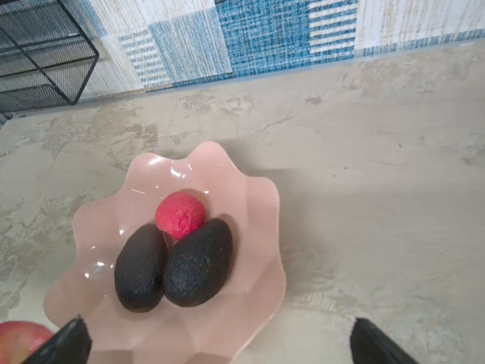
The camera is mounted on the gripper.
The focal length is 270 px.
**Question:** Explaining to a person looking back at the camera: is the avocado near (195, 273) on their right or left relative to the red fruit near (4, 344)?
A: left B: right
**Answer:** A: left

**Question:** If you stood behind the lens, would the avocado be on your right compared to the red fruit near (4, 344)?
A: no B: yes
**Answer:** B: yes

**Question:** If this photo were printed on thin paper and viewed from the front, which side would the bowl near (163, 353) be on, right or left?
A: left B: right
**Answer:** A: left

